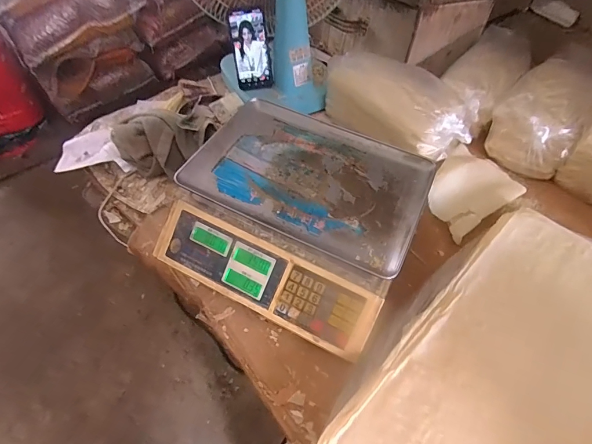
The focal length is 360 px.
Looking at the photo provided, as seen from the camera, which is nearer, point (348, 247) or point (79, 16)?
point (348, 247)

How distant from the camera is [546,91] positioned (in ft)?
2.142

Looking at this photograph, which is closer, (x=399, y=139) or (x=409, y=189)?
(x=409, y=189)

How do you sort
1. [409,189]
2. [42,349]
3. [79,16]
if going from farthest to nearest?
1. [79,16]
2. [42,349]
3. [409,189]

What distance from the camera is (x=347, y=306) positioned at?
474 millimetres

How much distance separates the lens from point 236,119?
1.997 feet

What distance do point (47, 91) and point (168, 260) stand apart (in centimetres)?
117.1

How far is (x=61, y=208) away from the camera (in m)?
1.127

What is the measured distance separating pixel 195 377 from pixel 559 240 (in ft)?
2.770

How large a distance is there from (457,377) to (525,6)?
120.8 centimetres

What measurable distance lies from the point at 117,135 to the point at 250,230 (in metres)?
0.354

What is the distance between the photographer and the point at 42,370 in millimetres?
904

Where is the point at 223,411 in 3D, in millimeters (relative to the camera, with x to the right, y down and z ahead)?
(-174, 453, 865)

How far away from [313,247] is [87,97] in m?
1.363

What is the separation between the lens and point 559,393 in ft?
1.430

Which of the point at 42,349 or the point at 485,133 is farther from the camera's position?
the point at 42,349

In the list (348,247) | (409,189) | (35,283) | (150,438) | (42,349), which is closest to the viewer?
(348,247)

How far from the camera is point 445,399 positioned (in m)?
0.425

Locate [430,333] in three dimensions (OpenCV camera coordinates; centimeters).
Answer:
(17.6, 14.6, 47.1)

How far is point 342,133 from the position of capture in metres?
0.601

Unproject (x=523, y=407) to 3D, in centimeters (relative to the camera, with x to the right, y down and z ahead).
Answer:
(27.0, 22.0, 42.8)

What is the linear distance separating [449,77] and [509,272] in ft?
1.358

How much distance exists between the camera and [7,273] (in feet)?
3.475
